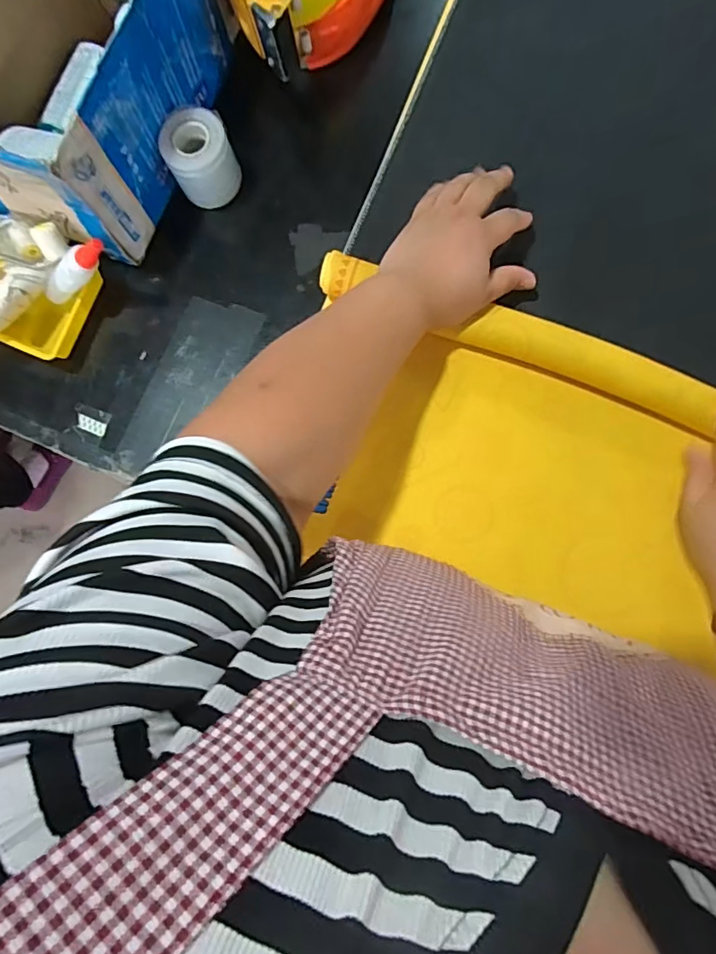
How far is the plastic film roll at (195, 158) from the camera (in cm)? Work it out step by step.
Edges: (180, 108), (219, 209)
Actual span ≈ 11.3 cm
Span in the image = sqrt((219 - 180)^2 + (209 - 108)^2) = 108 px
Focal length ≈ 520 px
Distance = focal length * actual span / span in the image = 520 * 11.3 / 108 = 54.4 cm
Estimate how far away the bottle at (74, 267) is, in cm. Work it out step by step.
Edges: (98, 240), (50, 301)
Actual span ≈ 7.7 cm
Span in the image = sqrt((98 - 50)^2 + (301 - 240)^2) = 78 px
Distance = focal length * actual span / span in the image = 520 * 7.7 / 78 = 51.3 cm
